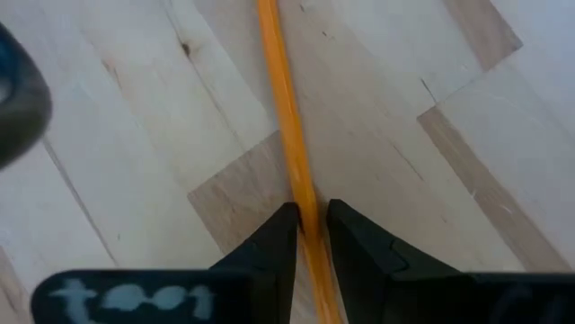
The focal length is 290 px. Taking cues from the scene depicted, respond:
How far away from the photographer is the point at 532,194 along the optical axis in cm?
9.5

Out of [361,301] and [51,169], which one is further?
[51,169]

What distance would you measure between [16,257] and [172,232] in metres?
0.070

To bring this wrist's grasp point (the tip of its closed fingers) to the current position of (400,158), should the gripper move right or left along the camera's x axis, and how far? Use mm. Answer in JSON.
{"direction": "right", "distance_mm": 28}

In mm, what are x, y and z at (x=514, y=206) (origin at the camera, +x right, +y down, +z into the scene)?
(75, 14, 95)

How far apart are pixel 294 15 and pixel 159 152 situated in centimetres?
7.0

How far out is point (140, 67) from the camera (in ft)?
0.360

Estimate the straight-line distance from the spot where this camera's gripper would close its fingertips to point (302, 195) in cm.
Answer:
1.4

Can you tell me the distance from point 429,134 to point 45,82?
5.82 inches

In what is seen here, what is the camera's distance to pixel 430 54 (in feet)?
0.319

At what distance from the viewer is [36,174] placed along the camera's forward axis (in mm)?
117

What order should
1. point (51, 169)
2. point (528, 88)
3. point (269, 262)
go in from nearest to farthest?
point (269, 262) < point (528, 88) < point (51, 169)

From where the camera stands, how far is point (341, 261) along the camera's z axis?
0.088 metres

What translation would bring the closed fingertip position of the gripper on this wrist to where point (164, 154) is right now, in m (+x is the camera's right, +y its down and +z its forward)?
(-0.057, -0.023, 0.000)

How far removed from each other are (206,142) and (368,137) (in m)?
0.059

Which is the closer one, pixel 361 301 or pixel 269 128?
pixel 361 301

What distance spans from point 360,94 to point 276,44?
0.034 m

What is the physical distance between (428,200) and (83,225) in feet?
0.430

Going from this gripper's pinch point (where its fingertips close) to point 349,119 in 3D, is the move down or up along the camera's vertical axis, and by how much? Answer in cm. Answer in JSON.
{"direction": "up", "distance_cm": 3.5}

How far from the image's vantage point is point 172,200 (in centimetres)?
11.0

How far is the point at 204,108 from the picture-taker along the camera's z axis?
107mm

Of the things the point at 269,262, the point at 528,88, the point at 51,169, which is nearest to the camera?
the point at 269,262

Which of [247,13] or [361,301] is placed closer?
[361,301]

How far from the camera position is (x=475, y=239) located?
97 millimetres

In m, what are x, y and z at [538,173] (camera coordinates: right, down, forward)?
(0.082, 0.003, 0.094)

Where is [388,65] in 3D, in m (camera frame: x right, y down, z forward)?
(0.034, -0.034, 0.099)

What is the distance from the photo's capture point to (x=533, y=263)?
0.095 m
